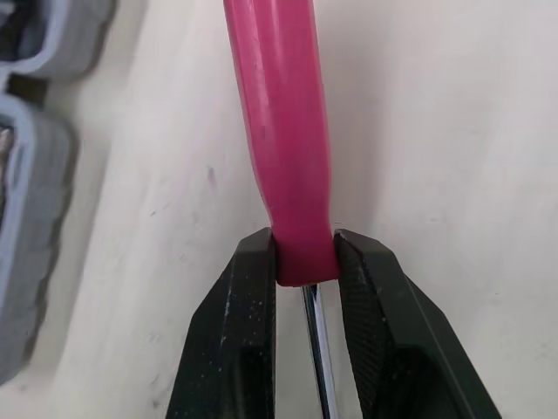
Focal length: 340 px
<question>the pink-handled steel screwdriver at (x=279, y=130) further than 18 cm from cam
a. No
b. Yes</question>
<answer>a</answer>
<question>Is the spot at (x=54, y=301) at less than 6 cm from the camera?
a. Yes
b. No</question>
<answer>b</answer>
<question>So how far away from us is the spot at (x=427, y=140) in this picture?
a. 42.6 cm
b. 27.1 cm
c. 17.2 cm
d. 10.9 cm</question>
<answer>d</answer>
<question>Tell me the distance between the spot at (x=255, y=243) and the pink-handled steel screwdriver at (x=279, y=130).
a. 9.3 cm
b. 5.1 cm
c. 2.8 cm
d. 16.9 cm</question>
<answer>c</answer>
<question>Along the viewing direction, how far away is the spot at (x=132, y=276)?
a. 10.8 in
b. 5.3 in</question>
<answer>b</answer>
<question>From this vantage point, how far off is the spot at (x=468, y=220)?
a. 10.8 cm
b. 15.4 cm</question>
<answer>a</answer>
